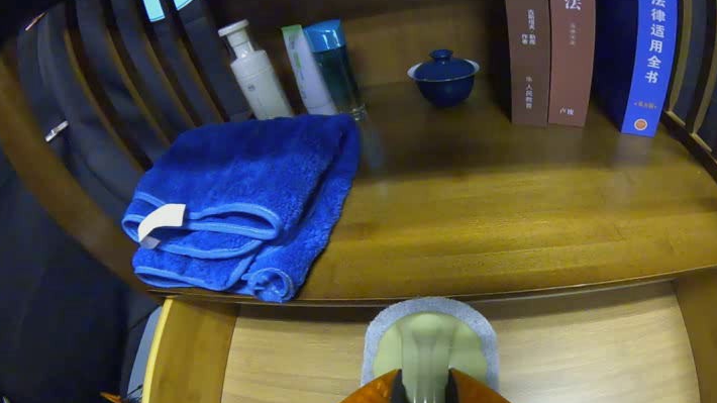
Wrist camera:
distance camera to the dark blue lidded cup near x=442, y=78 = 11.8 in.
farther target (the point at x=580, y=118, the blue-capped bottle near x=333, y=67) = The blue-capped bottle near x=333, y=67.
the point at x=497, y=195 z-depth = 8.8 in.
